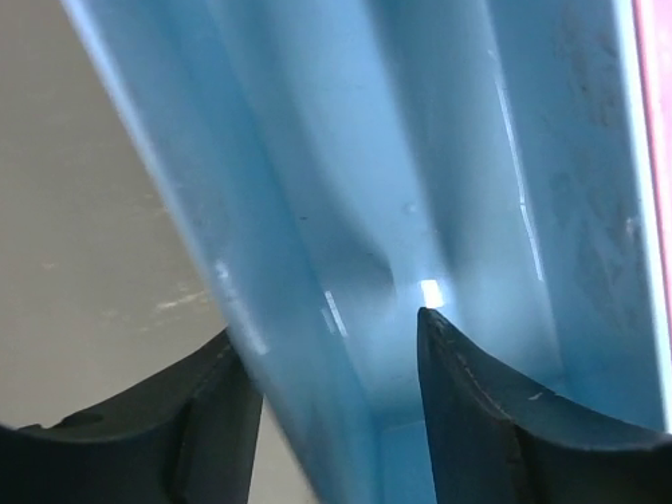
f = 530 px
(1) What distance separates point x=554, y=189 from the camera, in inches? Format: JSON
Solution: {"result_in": 5.2}
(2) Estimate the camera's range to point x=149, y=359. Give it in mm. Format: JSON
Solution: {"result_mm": 176}
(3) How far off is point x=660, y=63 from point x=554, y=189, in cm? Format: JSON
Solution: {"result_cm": 4.7}
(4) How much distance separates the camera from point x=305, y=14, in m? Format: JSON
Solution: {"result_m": 0.132}
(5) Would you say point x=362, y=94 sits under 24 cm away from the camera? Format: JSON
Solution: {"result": true}
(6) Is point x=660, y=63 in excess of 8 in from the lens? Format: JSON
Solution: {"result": false}
